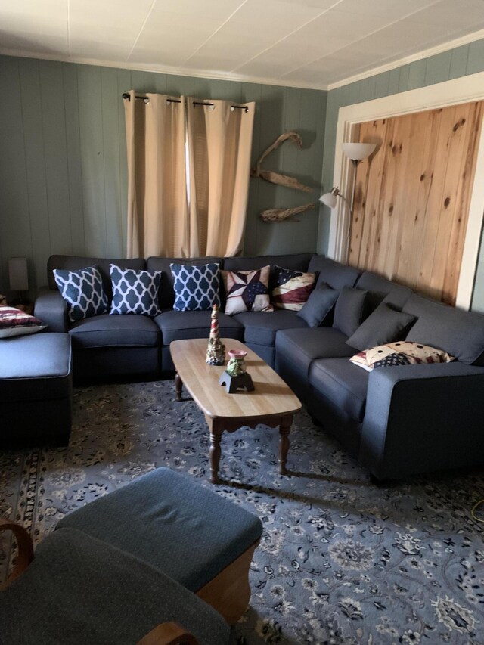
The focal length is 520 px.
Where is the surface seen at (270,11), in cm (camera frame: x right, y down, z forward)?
(15, -164, 274)

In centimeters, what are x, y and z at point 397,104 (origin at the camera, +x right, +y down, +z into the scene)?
(112, -157, 374)

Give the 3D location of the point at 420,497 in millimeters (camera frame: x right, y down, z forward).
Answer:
(891, 874, 2578)

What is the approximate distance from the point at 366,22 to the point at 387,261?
1.78m

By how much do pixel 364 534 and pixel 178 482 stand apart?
3.11 feet

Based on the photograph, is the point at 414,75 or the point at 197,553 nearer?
the point at 197,553

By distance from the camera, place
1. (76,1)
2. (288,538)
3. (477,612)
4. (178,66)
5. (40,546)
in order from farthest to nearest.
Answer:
(178,66) > (76,1) > (288,538) > (477,612) > (40,546)

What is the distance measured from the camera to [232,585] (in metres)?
1.71

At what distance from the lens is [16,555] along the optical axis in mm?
2092

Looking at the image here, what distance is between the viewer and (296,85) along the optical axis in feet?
15.2

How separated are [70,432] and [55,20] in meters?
2.44

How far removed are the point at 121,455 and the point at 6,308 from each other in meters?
1.35

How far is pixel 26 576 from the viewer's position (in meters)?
1.40

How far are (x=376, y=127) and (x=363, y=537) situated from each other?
3.18 m

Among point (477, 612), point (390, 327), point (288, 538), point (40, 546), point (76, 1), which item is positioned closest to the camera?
point (40, 546)

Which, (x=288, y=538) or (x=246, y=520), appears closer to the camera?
(x=246, y=520)

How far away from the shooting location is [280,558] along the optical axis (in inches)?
84.4

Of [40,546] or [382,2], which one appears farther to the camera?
[382,2]

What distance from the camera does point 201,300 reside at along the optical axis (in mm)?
4207

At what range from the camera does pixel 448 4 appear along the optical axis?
2523 mm

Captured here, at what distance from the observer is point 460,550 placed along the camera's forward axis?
7.28 ft

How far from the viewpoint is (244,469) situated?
2.77 meters

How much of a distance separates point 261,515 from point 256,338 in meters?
1.68
